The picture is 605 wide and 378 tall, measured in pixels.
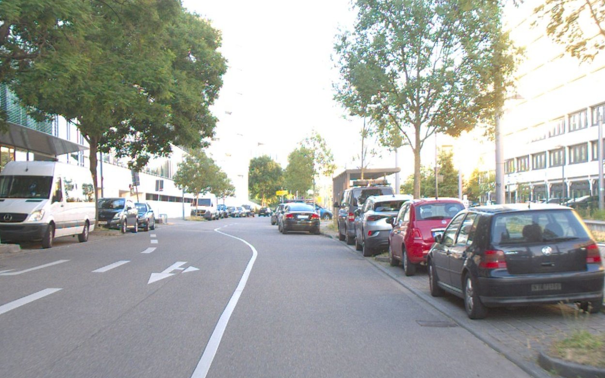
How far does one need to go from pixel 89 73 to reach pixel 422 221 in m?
10.0

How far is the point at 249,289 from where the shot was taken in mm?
13405

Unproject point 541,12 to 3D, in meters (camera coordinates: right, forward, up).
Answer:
(2.81, 9.23, 1.97)

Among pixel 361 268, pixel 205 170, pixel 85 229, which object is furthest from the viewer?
pixel 205 170

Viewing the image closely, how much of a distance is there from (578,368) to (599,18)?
3770mm

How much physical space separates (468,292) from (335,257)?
10848 millimetres

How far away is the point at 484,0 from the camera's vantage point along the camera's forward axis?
864cm

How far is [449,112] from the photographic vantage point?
1830 cm

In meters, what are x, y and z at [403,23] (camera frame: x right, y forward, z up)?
(2.32, 18.08, 3.63)

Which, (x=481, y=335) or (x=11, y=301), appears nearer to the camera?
(x=481, y=335)

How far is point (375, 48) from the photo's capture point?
60.7 feet

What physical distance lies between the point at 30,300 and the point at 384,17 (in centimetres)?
1175

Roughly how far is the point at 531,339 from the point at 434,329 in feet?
4.36

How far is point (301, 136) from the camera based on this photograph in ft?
200

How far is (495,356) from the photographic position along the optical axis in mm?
7975

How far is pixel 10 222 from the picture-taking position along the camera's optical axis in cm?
2231

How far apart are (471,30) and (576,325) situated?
11.8 m

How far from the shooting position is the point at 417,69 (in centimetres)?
1823

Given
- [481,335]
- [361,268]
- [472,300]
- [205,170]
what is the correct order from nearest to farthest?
[481,335] < [472,300] < [361,268] < [205,170]

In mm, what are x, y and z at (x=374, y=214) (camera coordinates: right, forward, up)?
(1951, 21208, -655)

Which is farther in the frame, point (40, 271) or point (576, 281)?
point (40, 271)

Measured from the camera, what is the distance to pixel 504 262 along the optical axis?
31.7ft
